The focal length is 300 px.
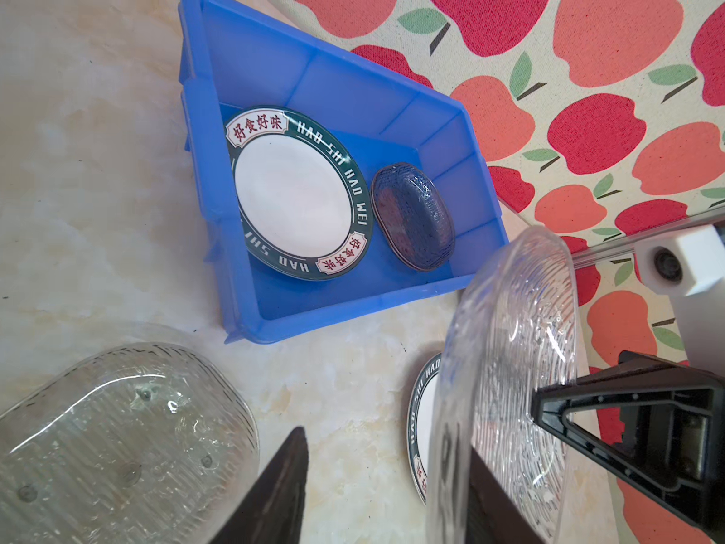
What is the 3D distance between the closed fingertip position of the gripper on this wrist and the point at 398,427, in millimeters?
276

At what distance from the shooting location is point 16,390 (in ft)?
0.627

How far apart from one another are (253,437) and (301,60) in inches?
12.59

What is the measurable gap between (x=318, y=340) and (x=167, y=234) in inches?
6.28

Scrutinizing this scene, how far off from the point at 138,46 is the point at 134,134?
0.287 feet

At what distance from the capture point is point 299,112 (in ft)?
1.117

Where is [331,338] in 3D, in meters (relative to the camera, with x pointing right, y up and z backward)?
(-0.032, -0.065, -0.321)

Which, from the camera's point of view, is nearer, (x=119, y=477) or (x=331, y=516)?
(x=119, y=477)

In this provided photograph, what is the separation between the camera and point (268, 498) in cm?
6.7

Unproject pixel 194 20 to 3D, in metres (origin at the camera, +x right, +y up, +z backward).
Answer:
(-0.116, 0.164, -0.213)

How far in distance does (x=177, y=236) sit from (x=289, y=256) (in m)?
0.092

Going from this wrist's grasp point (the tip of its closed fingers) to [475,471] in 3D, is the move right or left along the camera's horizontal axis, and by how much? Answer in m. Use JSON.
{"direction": "right", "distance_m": 0.023}

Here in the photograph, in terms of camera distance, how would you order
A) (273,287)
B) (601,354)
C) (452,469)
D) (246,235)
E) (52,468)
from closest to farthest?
(452,469) → (52,468) → (246,235) → (273,287) → (601,354)

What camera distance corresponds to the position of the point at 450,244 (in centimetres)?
43.3

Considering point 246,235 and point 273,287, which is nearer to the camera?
point 246,235

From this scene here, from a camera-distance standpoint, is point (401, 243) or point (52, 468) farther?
point (401, 243)

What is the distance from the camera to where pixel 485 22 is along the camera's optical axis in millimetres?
419

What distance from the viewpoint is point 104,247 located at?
0.762 ft

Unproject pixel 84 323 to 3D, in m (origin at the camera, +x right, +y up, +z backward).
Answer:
(-0.188, -0.032, -0.216)

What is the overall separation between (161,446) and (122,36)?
0.324 m

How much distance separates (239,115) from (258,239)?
11.6 centimetres

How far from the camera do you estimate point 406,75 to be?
0.492m

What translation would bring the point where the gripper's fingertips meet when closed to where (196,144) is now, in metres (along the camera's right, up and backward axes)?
(-0.107, 0.124, -0.099)

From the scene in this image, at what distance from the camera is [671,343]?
25.36 inches

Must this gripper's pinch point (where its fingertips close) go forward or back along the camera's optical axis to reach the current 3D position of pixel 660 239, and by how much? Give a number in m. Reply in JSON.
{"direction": "forward", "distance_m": 0.063}

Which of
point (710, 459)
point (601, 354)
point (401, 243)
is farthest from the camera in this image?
point (601, 354)

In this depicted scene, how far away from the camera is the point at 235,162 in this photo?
28.9 cm
